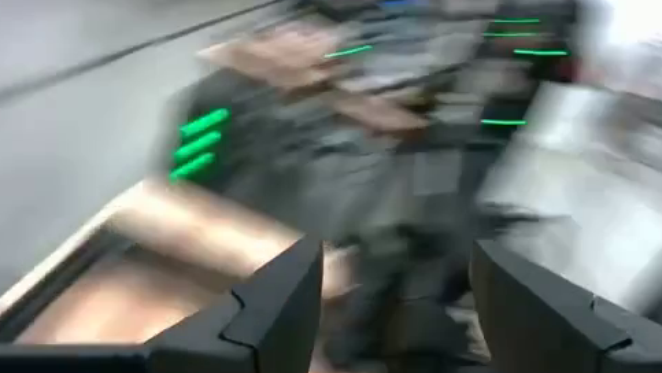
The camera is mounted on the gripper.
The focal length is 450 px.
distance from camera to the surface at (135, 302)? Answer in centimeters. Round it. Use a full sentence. In camera coordinates, the surface at (135, 302) has a depth of 50 cm.
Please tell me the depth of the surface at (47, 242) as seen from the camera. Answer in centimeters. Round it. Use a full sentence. The z-distance from the camera to the surface at (47, 242) is 164 cm.
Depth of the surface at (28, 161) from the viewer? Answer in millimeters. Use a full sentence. The surface at (28, 161) lies at roughly 1928 mm from the camera.
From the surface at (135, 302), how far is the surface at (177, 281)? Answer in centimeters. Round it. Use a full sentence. The actual distance between the surface at (135, 302) and the surface at (177, 281) is close to 6 cm.
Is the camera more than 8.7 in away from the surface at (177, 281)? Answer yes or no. yes
